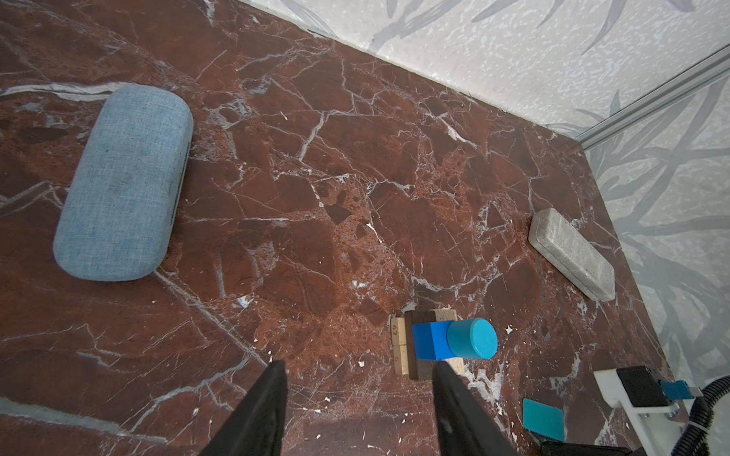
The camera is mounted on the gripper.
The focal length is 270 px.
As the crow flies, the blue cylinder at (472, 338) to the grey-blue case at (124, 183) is twenty-nine centimetres.
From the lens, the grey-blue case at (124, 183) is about twenty centimetres away.
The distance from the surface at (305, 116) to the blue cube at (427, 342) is twenty-eight centimetres.
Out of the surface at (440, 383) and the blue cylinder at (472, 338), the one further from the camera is the blue cylinder at (472, 338).
